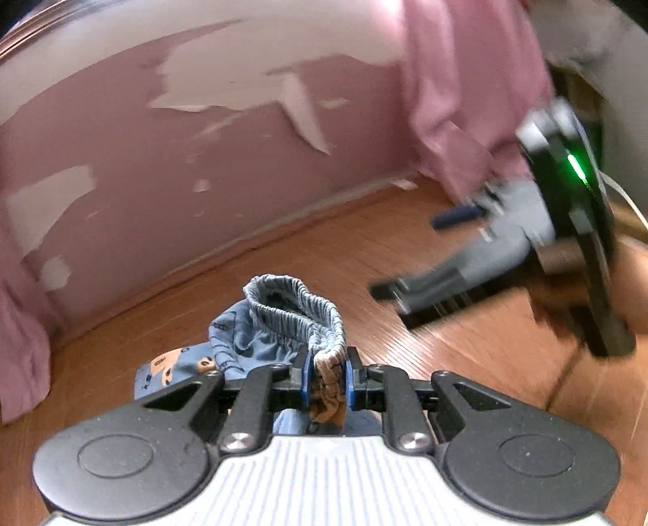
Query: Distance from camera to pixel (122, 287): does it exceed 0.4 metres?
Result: yes
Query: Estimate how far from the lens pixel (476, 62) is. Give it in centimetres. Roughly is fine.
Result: 50
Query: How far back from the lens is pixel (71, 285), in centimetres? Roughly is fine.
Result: 44
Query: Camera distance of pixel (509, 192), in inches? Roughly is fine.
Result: 8
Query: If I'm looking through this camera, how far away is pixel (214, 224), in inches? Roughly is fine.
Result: 22
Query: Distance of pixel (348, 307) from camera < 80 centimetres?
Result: yes
